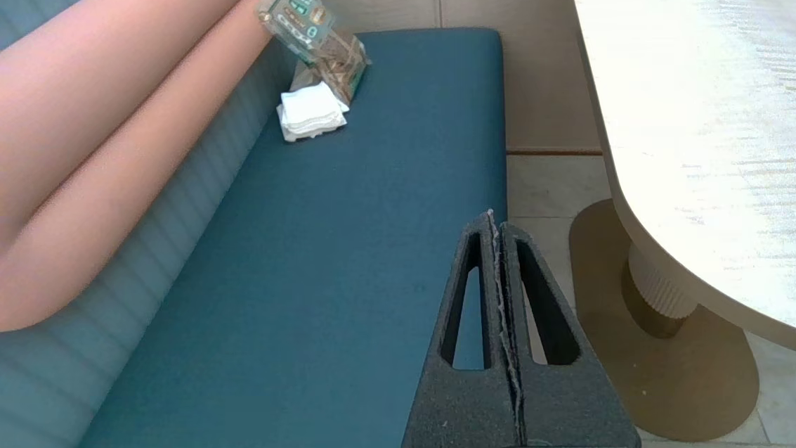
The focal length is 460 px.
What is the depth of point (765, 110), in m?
0.452
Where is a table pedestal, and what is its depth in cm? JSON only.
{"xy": [672, 352], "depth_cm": 116.3}
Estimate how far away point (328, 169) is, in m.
0.962
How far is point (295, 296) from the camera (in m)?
0.745
